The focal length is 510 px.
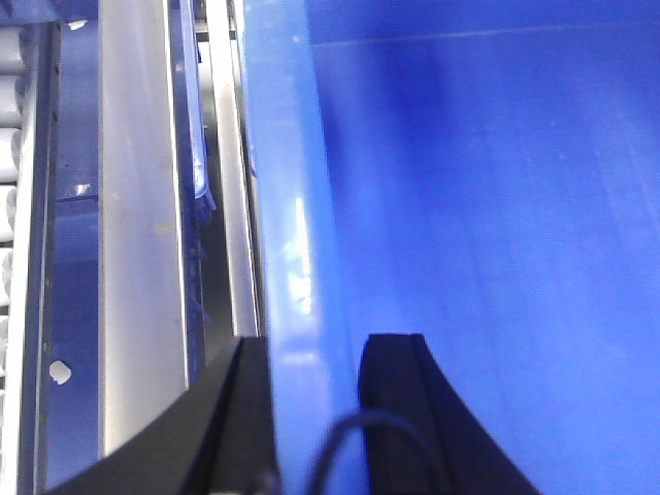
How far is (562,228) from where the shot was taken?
0.28 meters

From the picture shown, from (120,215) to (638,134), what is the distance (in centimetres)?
29.3

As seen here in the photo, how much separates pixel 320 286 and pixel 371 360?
0.073 ft

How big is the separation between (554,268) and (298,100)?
224 mm

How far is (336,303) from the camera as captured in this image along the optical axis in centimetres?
8.3

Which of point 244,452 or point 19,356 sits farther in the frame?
point 19,356

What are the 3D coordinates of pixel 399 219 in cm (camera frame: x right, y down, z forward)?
(4.5, -0.3, 27.9)

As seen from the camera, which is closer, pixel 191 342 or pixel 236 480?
pixel 236 480

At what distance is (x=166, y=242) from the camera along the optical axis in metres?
0.25

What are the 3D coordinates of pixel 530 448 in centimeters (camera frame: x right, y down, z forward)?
(10.1, 10.6, 24.4)

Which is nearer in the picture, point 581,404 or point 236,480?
point 236,480

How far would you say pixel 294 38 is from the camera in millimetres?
100

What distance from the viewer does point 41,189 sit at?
30.6 centimetres

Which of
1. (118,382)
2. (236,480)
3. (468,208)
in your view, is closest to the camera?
(236,480)

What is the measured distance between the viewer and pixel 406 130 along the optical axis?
0.29 m

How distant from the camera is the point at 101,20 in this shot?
0.29 meters

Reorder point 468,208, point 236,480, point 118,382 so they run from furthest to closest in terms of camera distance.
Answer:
1. point 468,208
2. point 118,382
3. point 236,480

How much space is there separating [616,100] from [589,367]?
6.19 inches

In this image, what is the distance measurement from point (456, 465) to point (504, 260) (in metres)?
0.22

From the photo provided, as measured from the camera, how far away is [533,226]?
0.28m

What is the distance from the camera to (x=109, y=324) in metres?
0.23

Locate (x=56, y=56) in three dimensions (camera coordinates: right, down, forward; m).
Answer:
(-0.166, -0.108, 0.329)

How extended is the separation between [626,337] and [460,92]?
0.523 feet
